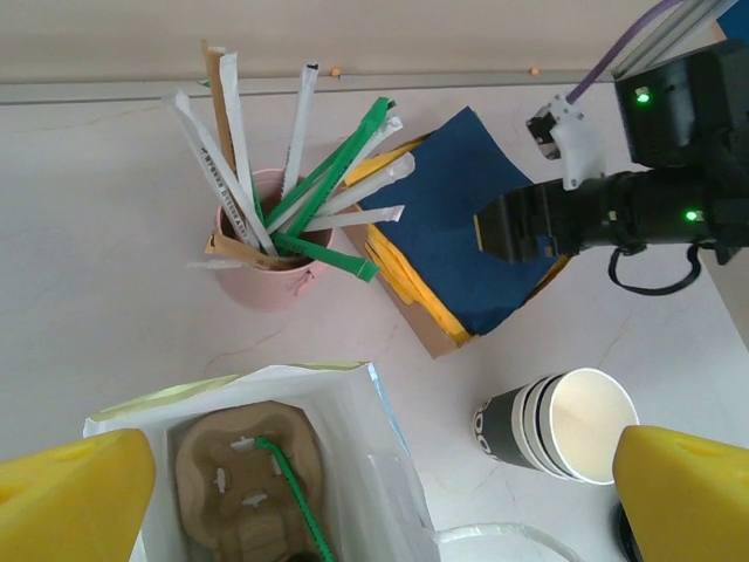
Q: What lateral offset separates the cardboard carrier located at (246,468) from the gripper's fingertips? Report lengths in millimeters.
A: 117 mm left
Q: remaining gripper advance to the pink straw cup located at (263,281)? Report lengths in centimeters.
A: 26.6 cm
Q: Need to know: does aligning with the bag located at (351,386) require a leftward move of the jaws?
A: yes
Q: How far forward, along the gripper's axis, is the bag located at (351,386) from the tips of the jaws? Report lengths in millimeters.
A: 106 mm
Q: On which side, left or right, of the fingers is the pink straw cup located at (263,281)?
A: left
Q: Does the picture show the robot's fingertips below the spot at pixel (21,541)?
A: no
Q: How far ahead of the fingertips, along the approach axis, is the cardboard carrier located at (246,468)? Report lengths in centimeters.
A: 22.3 cm
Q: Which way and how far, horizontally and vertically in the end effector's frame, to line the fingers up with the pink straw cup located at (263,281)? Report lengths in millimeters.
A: 94 mm left / 91 mm down
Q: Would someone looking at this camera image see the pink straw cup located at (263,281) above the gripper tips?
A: yes
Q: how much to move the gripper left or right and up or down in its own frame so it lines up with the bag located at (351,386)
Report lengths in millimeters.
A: 14 mm left / 68 mm down
